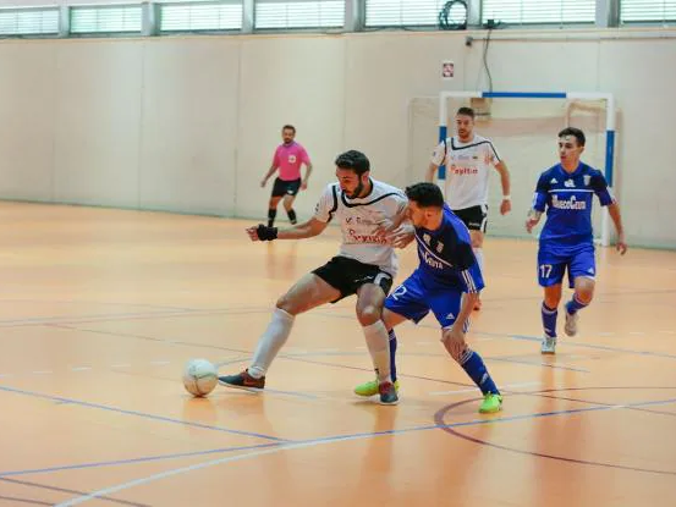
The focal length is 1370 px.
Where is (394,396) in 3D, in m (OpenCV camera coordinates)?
(0.39, 0.98, 9.44)

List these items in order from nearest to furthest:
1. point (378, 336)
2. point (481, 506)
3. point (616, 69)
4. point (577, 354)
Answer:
point (481, 506) → point (378, 336) → point (577, 354) → point (616, 69)

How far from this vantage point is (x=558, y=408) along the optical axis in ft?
30.9

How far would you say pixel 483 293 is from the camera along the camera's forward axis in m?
17.1

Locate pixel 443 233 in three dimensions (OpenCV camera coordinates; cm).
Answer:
(70, -13, 914)

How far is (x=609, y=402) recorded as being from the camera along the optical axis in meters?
9.73

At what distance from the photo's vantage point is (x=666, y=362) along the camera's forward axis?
38.5ft

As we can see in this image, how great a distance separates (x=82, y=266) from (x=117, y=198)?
49.0 feet

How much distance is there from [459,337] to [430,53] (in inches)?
785

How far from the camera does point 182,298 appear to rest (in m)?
15.7

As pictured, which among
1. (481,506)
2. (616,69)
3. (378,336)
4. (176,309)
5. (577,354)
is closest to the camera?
(481,506)

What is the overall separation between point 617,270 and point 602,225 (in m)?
5.42

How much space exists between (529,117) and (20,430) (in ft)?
65.2

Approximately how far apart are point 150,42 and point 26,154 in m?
5.33

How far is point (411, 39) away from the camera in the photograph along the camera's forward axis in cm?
2870

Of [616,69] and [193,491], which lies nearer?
[193,491]

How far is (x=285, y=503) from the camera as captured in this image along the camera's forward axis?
257 inches

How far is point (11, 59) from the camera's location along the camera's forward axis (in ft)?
119

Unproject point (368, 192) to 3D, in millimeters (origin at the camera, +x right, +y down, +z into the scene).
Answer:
(217, -434, 9729)

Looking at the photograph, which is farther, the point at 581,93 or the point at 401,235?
the point at 581,93

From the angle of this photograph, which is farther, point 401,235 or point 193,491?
point 401,235

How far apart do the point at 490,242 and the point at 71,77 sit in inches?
545

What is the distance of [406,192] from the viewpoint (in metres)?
9.24
